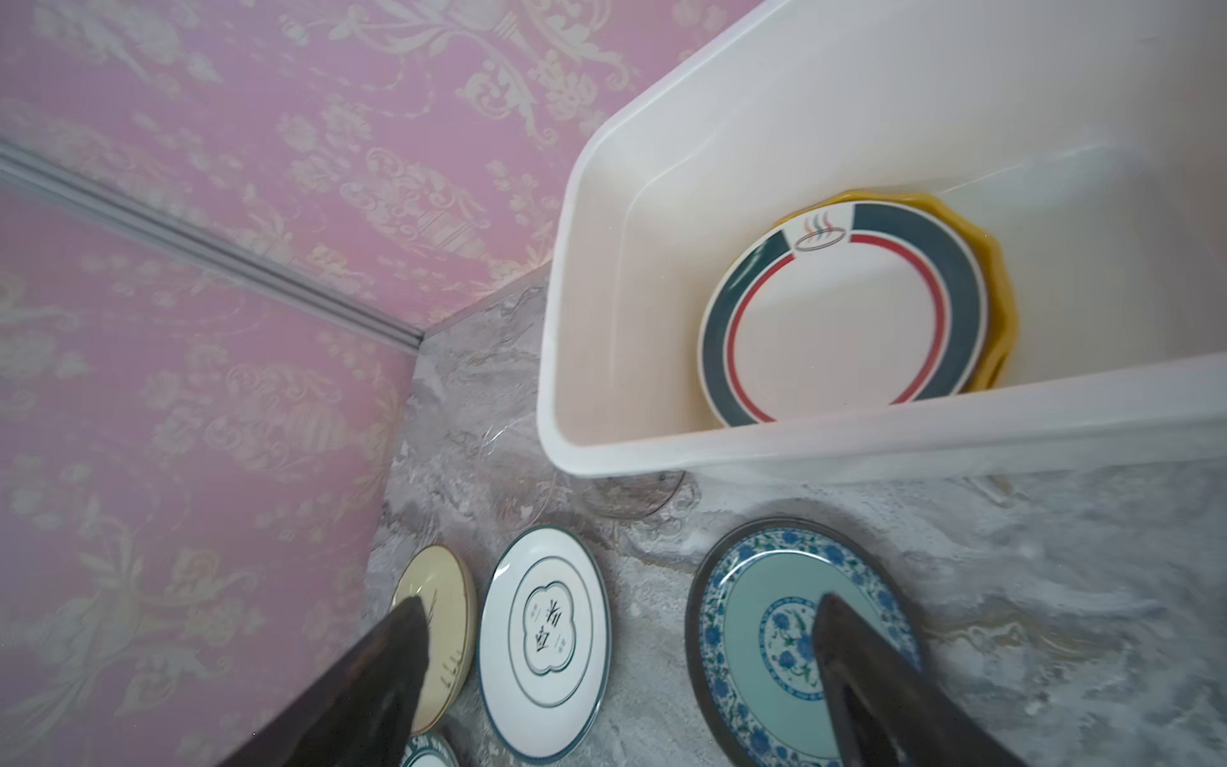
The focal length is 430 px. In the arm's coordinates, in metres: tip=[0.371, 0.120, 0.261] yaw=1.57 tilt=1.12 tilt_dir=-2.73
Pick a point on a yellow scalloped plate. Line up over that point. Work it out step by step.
Yellow scalloped plate: at (986, 248)
Where the gripper would land: (869, 622)
Gap right in the picture ≈ 0.118 m
Gap up in the picture ≈ 0.176 m
Picture right, in the arm's axes = (cos(yaw), sin(yaw)) = (cos(1.57), sin(1.57)) = (0.001, 1.000)
Picture up, in the arm's axes = (-sin(yaw), cos(yaw)) = (-1.000, 0.001)
Move = gap right × picture right + gap up × picture up = 0.118 × (0.001, 1.000) + 0.176 × (-1.000, 0.001) = (-0.176, 0.118) m
Target = tip + move = (0.371, 0.120) + (-0.176, 0.118) = (0.195, 0.238) m
Length of the move = √((-0.176)² + 0.118²) = 0.212 m
Lined up before the move (within 0.02 m)? 0.212 ≥ 0.02, so no
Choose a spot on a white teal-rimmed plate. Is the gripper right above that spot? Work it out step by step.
White teal-rimmed plate: at (845, 317)
Where the gripper would land: (869, 622)
Gap right in the picture ≈ 0.038 m, ignoring height (the point only appears left of the landing spot because of the viewpoint)
Gap up in the picture ≈ 0.174 m
Picture right, in the arm's axes = (cos(yaw), sin(yaw)) = (cos(1.57), sin(1.57)) = (0.001, 1.000)
Picture up, in the arm's axes = (-sin(yaw), cos(yaw)) = (-1.000, 0.001)
Move = gap right × picture right + gap up × picture up = 0.038 × (0.001, 1.000) + 0.174 × (-1.000, 0.001) = (-0.174, 0.038) m
Target = tip + move = (0.371, 0.120) + (-0.174, 0.038) = (0.197, 0.158) m
Length of the move = √((-0.174)² + 0.038²) = 0.178 m
Lined up (within 0.02 m)? 0.178 ≥ 0.02, so no
